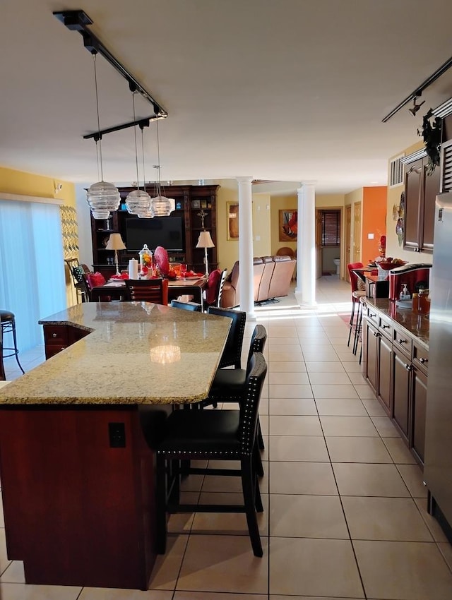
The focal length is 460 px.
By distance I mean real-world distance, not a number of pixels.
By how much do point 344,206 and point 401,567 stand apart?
37.4 ft

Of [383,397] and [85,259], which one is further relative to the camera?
[85,259]

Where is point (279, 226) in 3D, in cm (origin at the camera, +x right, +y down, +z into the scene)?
(147, -201, 1262)

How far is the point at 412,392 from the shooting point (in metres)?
2.85

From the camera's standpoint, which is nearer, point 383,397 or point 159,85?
point 159,85

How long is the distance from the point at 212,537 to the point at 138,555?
47 cm

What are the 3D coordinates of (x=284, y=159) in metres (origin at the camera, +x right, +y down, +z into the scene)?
(0.74, -1.79, 5.82)

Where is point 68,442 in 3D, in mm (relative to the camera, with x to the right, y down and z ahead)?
(-646, 585, 1884)

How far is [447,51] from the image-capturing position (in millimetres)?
2287

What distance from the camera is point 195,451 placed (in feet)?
6.68

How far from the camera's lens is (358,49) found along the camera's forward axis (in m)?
2.24

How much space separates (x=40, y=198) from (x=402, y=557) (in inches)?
247

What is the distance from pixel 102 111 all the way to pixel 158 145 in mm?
1368

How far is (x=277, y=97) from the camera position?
9.97 ft

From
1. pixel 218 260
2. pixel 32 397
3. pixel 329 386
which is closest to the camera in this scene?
pixel 32 397

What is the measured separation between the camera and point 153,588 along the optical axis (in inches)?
76.9

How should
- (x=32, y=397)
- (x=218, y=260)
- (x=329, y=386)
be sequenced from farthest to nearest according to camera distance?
(x=218, y=260) → (x=329, y=386) → (x=32, y=397)

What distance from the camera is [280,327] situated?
716cm

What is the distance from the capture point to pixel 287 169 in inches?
276

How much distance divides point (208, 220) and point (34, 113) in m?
7.43

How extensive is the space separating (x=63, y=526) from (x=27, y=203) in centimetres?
539

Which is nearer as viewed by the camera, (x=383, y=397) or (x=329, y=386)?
(x=383, y=397)

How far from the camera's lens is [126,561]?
1.94 metres
